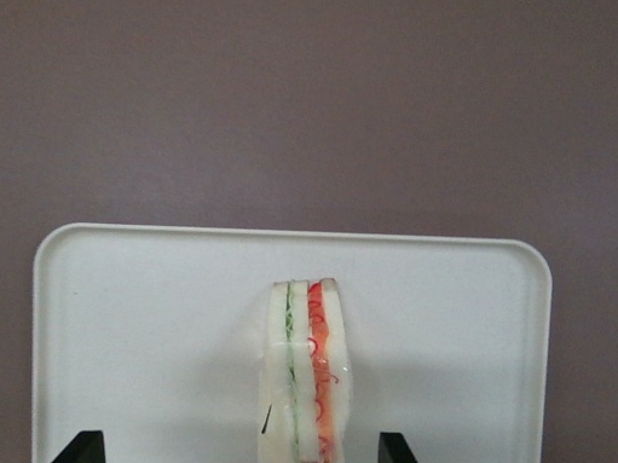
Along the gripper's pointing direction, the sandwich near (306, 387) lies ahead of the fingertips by 13.0 cm.
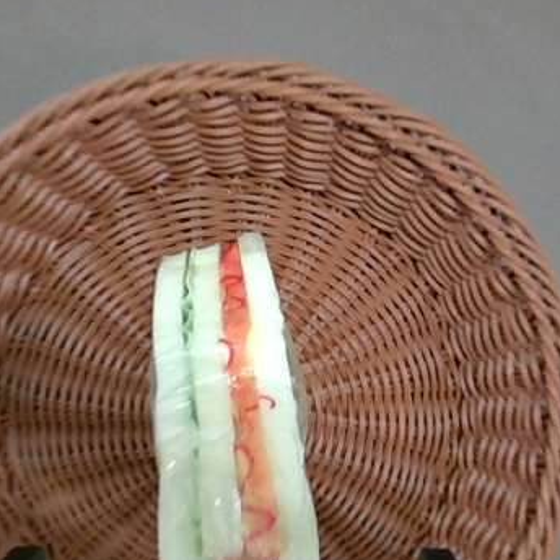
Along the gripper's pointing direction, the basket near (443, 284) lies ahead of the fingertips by 14.0 cm.
